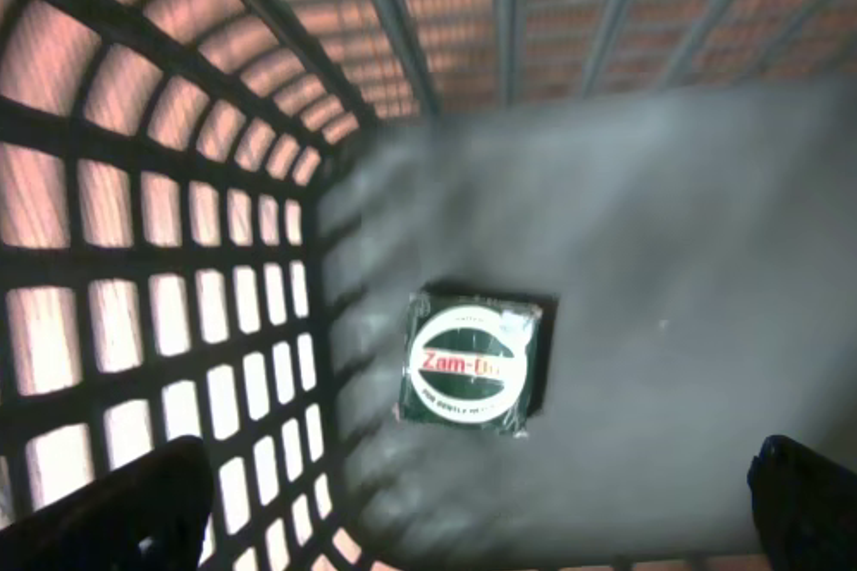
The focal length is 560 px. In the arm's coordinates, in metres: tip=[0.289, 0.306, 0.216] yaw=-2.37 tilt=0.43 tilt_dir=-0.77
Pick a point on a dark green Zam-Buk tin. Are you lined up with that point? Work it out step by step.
Dark green Zam-Buk tin: at (474, 332)
Where the gripper would land: (477, 334)
Offset right in the image: about -0.001 m
Offset up in the image: about 0.000 m
Image right, in the arm's axes = (cos(yaw), sin(yaw)) = (cos(-2.37), sin(-2.37)) = (-0.717, -0.697)
Image up, in the arm's axes = (-sin(yaw), cos(yaw)) = (0.697, -0.717)
Move = offset right * image right + offset up * image up = -0.001 * (-0.717, -0.697) + 0.000 * (0.697, -0.717) = (0.001, 0.001) m
Goal = tip + move = (0.289, 0.306) + (0.001, 0.001) = (0.290, 0.307) m
Distance to move = sqrt(0.001^2 + 0.001^2) = 0.001 m
Lined up (within 0.02 m)? 0.001 < 0.02, so yes
